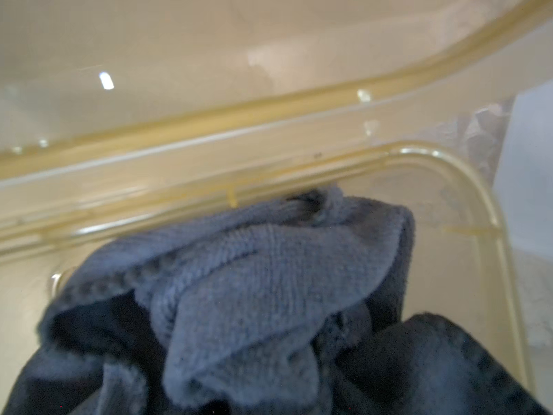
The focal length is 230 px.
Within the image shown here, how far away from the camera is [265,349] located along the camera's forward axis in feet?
0.183

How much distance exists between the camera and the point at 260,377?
0.054 metres

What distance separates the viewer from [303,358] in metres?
0.058

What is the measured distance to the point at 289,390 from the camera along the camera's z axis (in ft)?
0.177

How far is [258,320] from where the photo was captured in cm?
5.6
